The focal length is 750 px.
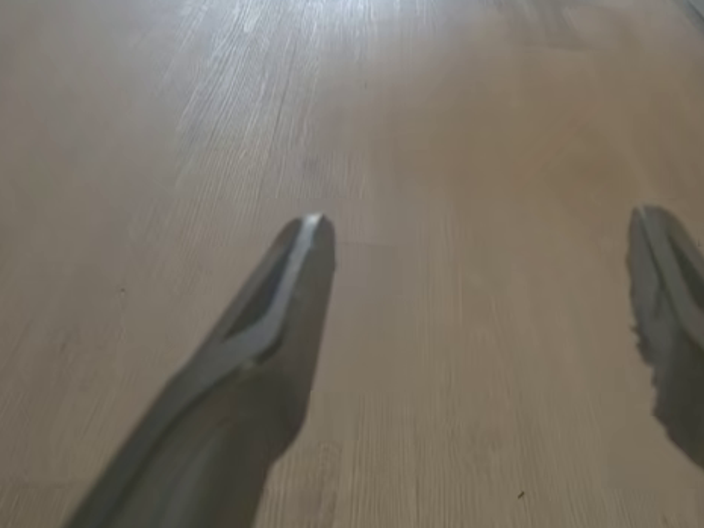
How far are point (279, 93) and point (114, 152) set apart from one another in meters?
0.27

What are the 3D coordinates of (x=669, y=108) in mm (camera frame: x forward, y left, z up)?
(1193, -544, 264)

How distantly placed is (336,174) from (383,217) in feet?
0.37

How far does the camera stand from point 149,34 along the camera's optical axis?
1333mm

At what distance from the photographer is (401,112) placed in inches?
45.51

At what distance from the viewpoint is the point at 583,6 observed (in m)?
1.53

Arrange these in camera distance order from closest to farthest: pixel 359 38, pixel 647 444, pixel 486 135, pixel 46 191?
pixel 647 444 → pixel 46 191 → pixel 486 135 → pixel 359 38

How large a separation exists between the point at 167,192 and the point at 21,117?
285mm

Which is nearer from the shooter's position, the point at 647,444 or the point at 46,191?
the point at 647,444

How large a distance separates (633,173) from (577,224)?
0.17 meters

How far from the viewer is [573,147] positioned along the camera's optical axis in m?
1.09

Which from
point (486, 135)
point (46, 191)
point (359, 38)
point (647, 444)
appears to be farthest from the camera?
point (359, 38)

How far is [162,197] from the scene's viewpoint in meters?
0.98

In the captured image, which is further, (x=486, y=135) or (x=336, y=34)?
(x=336, y=34)

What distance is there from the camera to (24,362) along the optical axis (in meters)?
0.79

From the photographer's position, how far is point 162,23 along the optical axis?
137.5cm

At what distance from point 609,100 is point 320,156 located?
1.707 feet

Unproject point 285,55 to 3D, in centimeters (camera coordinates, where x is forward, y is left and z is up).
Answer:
(129.9, 11.9, 36.5)

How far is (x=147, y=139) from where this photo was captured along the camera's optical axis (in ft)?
3.56

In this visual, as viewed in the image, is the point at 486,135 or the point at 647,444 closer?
the point at 647,444

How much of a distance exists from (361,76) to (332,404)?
2.219 feet

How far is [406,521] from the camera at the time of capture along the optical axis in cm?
65.2

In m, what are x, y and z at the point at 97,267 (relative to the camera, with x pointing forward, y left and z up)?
(0.889, 0.274, 0.002)
